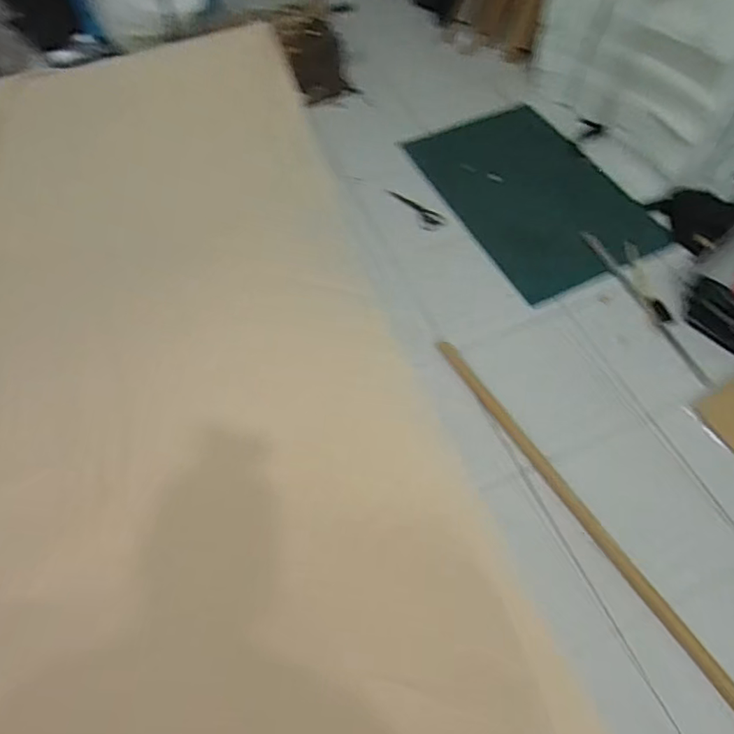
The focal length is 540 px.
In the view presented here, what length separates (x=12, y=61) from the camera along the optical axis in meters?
2.198

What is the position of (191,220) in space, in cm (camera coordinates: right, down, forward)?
(-56.9, -47.6, 174.1)

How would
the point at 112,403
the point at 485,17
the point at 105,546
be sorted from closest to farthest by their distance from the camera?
1. the point at 105,546
2. the point at 112,403
3. the point at 485,17

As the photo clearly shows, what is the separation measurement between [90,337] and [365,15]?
1.600m

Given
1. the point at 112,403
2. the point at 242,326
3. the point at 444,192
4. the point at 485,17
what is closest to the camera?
the point at 112,403

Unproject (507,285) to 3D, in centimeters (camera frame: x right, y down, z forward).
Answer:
(44.0, -25.4, 167.4)

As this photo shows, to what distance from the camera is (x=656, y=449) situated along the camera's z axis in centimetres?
140.8

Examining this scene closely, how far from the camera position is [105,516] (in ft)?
4.353

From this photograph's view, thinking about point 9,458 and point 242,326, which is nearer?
point 9,458

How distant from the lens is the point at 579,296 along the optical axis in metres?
1.596

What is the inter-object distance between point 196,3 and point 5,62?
813 mm

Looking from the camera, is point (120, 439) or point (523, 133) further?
point (523, 133)

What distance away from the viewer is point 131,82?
1845 millimetres

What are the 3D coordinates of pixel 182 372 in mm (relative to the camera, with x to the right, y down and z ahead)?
(-521, 17, 1517)

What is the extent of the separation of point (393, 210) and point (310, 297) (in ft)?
1.472

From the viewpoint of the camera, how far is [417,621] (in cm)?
111.5

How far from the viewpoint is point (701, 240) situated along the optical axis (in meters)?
1.695

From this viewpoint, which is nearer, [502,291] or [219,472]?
[219,472]

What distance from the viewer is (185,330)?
5.154 ft

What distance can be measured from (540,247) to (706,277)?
478 mm

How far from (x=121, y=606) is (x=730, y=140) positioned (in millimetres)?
2168

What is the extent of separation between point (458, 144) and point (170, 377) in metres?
1.320

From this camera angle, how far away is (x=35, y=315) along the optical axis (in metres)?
1.470
